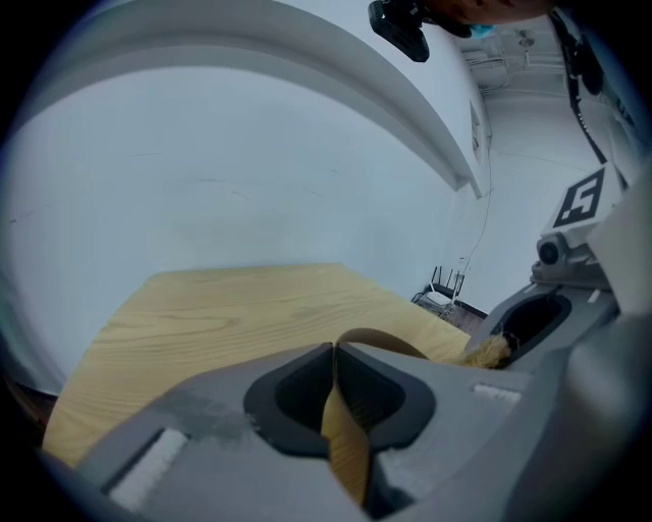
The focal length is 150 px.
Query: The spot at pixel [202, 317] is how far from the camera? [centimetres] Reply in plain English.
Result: In this image, the depth of the spot at pixel [202, 317] is roughly 20 centimetres.
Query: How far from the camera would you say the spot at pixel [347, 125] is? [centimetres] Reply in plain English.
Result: The spot at pixel [347, 125] is at a depth of 42 centimetres.
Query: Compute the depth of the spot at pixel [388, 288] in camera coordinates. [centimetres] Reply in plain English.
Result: The camera is separated from the spot at pixel [388, 288] by 88 centimetres.
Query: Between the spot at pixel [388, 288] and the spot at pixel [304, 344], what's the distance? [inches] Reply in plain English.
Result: The estimated distance from the spot at pixel [304, 344] to the spot at pixel [388, 288] is 31 inches.
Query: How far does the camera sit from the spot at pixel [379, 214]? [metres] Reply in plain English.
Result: The spot at pixel [379, 214] is at a depth of 0.64 metres.
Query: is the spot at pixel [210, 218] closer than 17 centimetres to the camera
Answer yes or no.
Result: No.
